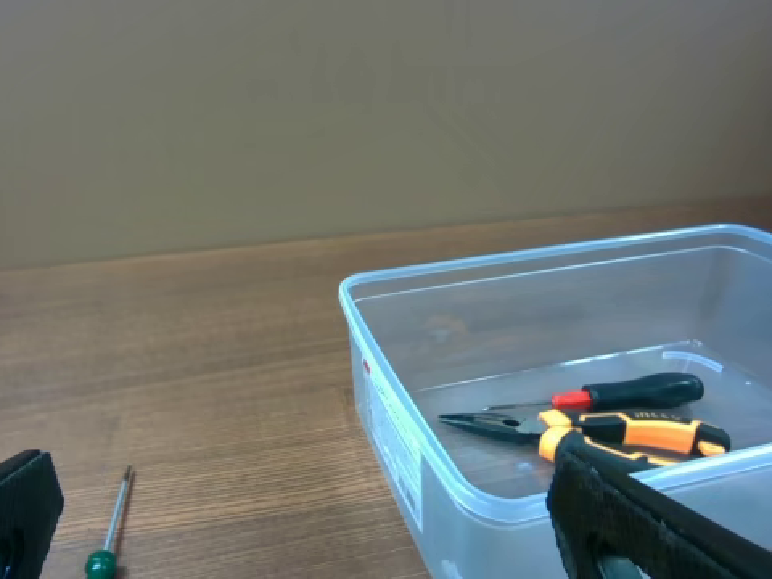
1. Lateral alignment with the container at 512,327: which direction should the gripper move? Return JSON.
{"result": "right"}
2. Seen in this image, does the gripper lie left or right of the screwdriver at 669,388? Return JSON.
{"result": "left"}
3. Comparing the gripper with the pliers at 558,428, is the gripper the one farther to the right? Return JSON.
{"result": false}
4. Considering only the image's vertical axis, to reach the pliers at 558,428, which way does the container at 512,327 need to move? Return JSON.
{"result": "down"}
